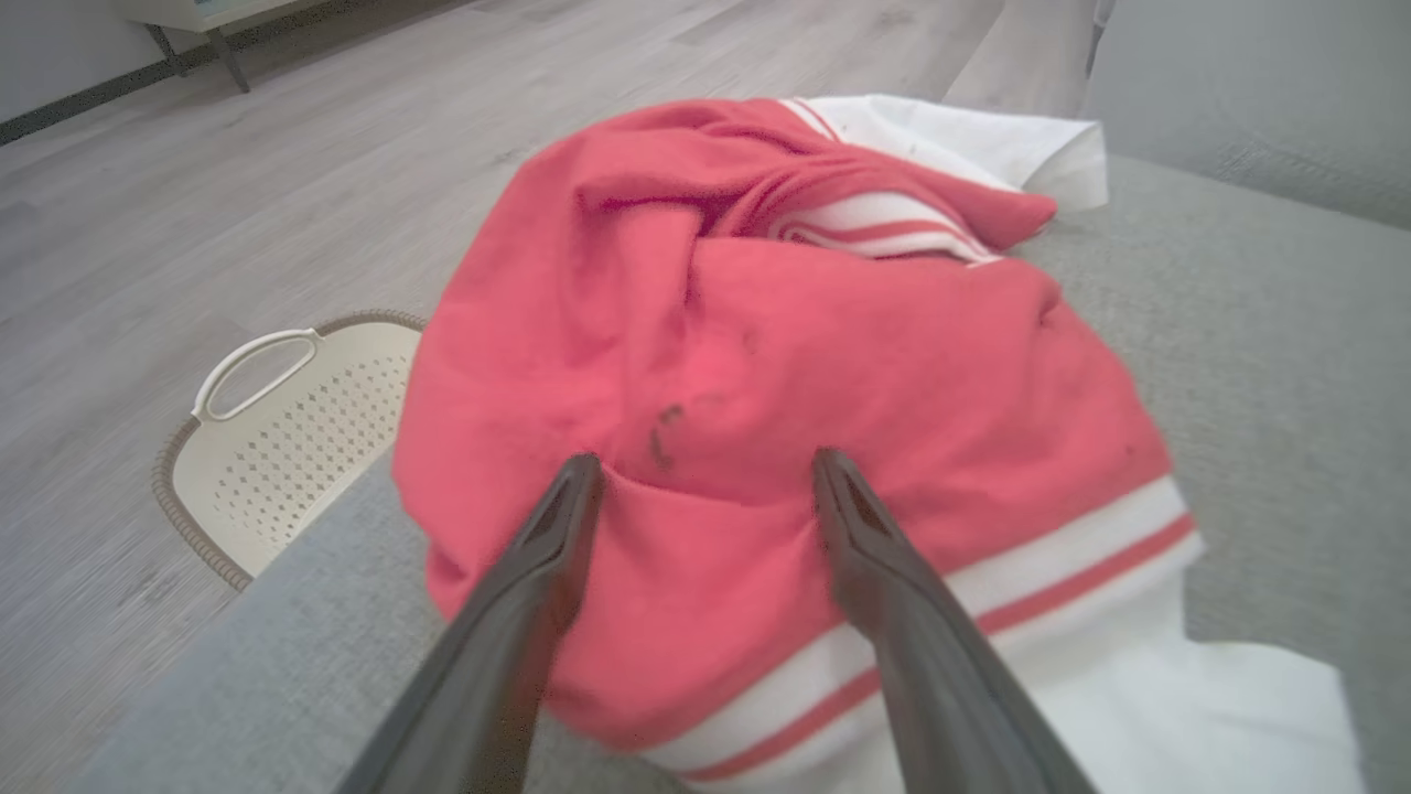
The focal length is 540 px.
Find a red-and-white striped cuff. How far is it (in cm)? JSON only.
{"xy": [1047, 562], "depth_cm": 8.6}
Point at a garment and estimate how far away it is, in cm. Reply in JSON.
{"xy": [773, 363], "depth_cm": 9.8}
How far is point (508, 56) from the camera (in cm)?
133.7
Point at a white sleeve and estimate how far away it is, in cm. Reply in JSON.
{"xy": [1191, 706], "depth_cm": 8.3}
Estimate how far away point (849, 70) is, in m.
1.270
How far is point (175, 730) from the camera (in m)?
0.113
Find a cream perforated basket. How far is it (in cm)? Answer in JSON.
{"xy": [287, 430], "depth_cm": 49.3}
